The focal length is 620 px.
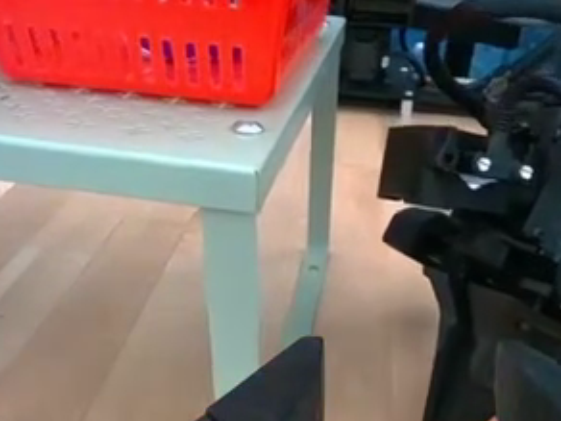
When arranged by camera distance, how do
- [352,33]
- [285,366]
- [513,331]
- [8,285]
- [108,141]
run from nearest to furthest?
[285,366], [108,141], [513,331], [8,285], [352,33]

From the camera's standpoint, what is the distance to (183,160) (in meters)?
0.17

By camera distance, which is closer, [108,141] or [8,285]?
[108,141]

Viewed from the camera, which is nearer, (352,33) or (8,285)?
(8,285)

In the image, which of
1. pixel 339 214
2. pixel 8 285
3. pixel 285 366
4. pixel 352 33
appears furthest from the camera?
pixel 352 33

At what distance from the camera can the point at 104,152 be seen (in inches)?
6.72

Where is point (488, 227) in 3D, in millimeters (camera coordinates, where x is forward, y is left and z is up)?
(250, -86, -7)

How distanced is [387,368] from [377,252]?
0.14 meters

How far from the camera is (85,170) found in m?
0.17

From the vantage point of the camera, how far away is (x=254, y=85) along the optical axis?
0.665 feet

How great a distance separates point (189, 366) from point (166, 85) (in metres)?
0.18

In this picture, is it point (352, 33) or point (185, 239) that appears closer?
point (185, 239)

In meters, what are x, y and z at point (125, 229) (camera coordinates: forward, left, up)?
(0.469, 0.111, -0.015)

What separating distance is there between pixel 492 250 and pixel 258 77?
119mm

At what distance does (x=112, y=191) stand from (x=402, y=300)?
267 mm

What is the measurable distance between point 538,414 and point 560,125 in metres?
0.18

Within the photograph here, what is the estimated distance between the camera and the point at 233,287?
0.18 m

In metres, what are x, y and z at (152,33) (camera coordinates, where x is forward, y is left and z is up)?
(0.197, 0.038, 0.053)

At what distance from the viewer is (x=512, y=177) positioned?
245 mm

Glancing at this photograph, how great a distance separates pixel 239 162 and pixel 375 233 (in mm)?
331

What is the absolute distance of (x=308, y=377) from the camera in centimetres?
8.7

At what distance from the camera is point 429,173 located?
0.27 metres

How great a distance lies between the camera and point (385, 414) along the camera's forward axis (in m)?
0.30
